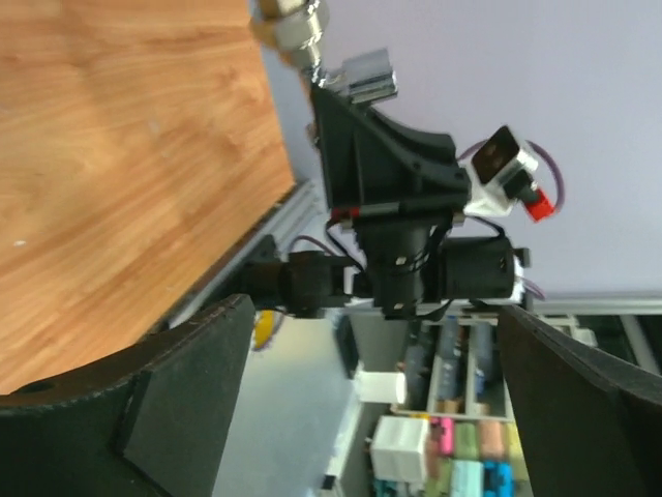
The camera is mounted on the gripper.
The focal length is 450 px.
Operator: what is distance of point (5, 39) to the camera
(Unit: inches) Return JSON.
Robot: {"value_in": 14.2}
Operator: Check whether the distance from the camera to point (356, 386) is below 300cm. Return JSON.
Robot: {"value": true}
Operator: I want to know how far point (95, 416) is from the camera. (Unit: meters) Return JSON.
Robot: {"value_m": 0.070}
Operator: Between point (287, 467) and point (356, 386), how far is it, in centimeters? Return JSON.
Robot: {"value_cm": 37.3}
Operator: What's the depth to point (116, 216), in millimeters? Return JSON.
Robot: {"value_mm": 446}
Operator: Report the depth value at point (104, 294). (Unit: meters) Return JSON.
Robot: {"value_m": 0.430}
